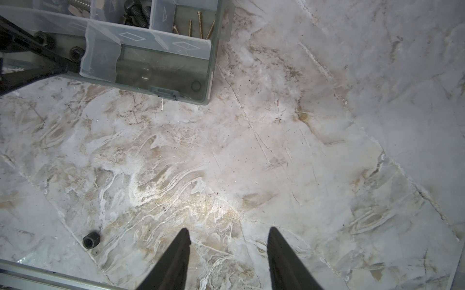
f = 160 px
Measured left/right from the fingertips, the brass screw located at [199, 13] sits 39 millimeters to the left.
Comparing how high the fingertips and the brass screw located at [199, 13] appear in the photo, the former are lower.
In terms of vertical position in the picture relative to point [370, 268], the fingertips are further up.
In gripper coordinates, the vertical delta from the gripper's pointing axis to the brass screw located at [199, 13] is 139 millimeters up.
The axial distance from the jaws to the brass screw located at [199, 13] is 227 millimeters.
